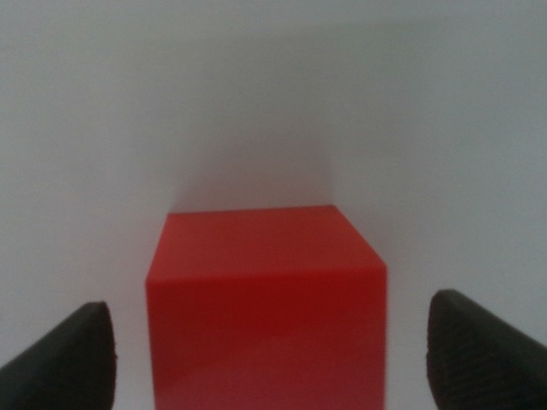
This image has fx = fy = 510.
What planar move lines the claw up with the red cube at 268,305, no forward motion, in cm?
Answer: left by 0.3 centimetres, up by 1.3 centimetres
